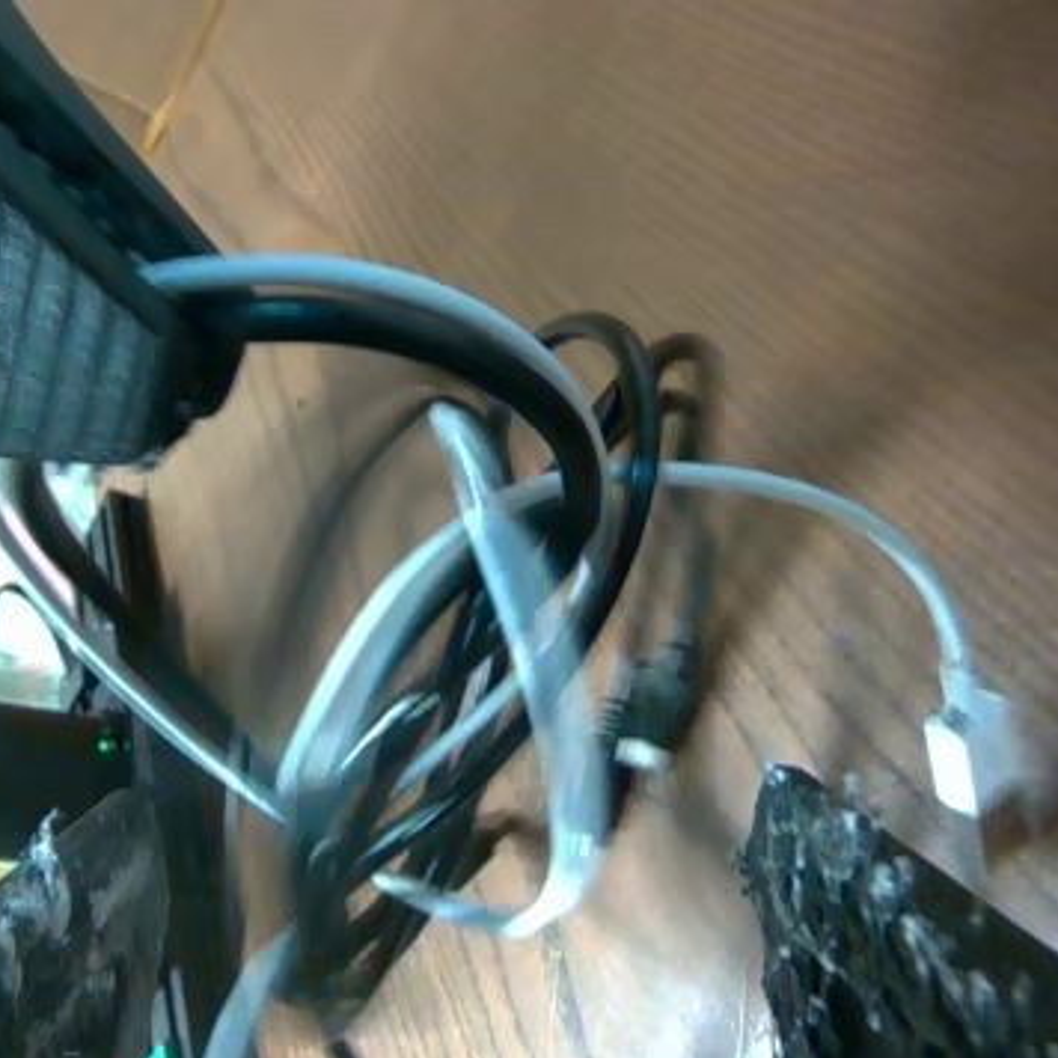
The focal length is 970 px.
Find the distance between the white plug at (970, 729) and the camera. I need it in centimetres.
Roughly 16.2 cm.
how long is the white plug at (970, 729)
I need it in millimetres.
Estimated 20 mm.
